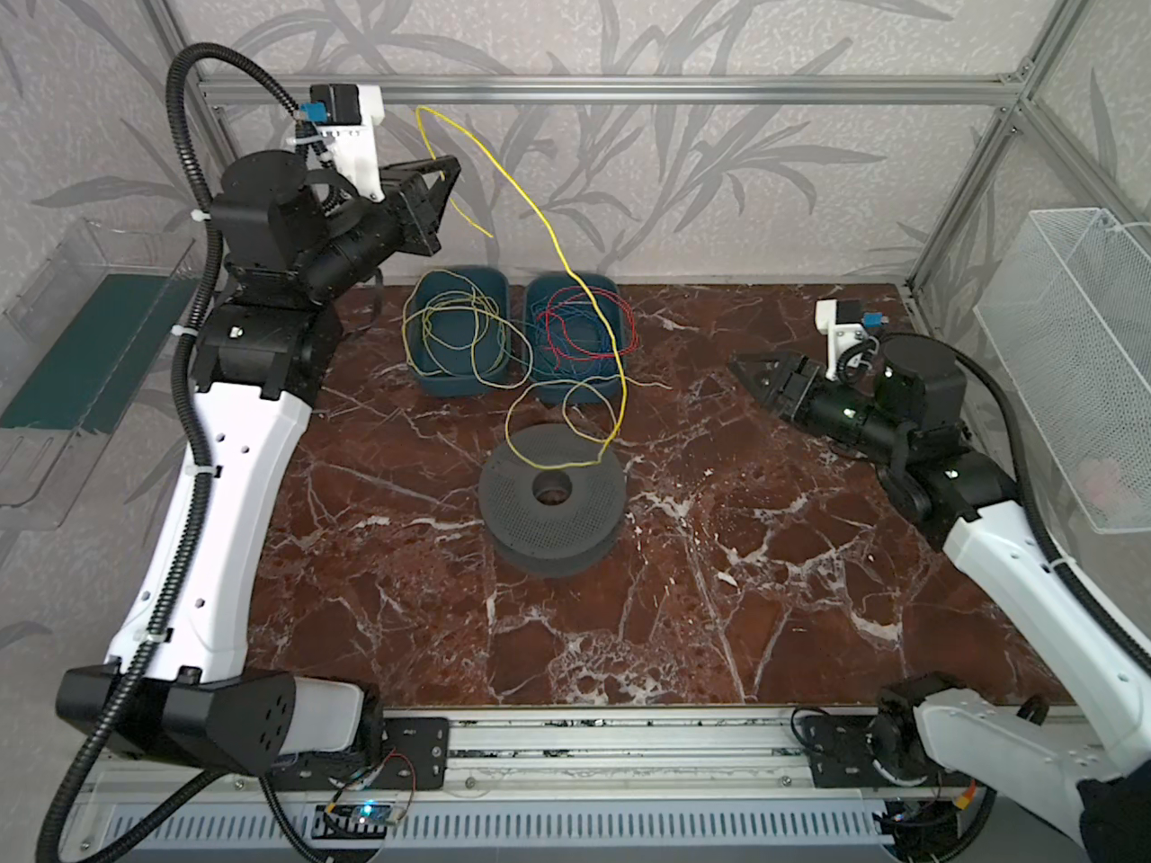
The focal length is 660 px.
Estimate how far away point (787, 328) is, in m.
1.178
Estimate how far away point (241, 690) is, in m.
0.401
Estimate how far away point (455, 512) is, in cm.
95.0
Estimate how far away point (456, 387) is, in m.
1.068
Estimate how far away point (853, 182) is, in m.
1.122
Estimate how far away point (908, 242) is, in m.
1.225
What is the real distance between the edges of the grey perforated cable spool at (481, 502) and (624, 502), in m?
0.191
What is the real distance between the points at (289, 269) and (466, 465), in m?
0.587
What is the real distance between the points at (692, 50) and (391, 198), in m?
0.602
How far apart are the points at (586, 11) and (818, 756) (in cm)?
96.9
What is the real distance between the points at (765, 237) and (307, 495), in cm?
88.5
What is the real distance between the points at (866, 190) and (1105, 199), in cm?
37.2
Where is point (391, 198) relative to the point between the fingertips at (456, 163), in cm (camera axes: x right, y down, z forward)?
-3.7, 5.1, -8.7
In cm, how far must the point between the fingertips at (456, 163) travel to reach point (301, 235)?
19.7
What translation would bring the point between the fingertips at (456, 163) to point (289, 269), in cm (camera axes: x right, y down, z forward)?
-8.9, 11.6, -15.7
